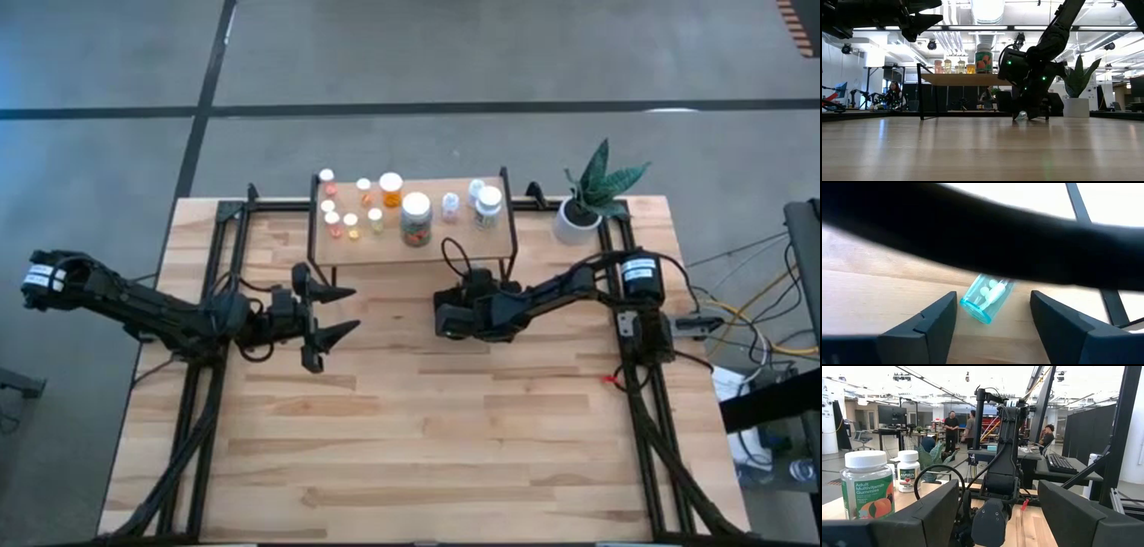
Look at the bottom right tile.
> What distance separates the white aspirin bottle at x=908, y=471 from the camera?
approximately 37.2 cm
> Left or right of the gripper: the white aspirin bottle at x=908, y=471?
left
